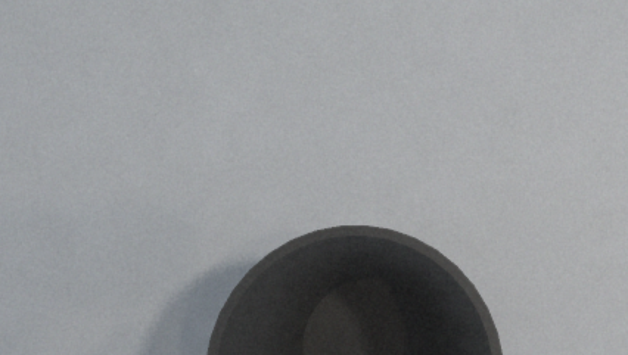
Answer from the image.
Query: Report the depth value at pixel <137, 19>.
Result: 0.300 m.
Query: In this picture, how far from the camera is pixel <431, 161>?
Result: 0.274 m.
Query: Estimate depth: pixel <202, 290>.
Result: 0.280 m.
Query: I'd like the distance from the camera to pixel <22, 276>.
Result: 0.291 m.
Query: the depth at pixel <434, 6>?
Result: 0.283 m.
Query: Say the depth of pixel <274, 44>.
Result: 0.290 m.
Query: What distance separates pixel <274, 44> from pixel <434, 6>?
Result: 0.069 m.
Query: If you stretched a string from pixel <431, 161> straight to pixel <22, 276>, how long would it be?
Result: 0.171 m.
